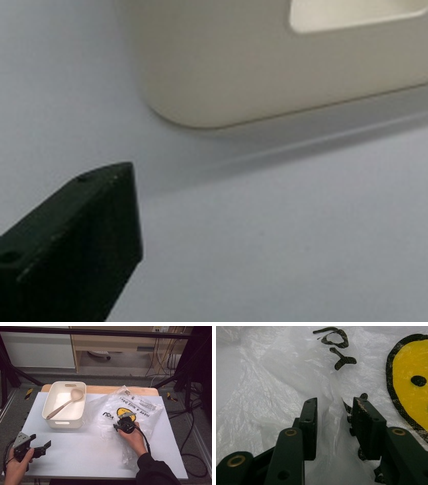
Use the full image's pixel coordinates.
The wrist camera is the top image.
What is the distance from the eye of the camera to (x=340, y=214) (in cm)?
18.1

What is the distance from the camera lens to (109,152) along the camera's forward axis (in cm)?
20.9

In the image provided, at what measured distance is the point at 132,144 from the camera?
0.212 metres

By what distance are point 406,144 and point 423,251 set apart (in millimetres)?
60

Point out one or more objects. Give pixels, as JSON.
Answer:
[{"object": "bin", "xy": [314, 21]}]

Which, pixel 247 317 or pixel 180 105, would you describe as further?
pixel 180 105

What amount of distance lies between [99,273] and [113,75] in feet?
0.586

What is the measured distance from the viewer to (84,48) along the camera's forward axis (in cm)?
26.2

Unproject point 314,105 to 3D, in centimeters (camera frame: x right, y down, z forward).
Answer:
(5.0, -2.8, 21.7)

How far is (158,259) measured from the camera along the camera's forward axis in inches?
6.77

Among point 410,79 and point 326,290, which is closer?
point 326,290

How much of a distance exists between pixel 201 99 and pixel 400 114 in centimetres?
10.6

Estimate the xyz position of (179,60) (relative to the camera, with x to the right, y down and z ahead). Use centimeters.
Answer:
(-1.3, -4.0, 18.0)

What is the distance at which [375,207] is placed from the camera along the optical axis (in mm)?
183

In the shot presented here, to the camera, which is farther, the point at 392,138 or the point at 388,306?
the point at 392,138

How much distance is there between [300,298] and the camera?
0.159 meters

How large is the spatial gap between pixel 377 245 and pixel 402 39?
0.096m

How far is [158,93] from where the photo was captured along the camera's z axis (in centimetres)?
20.1
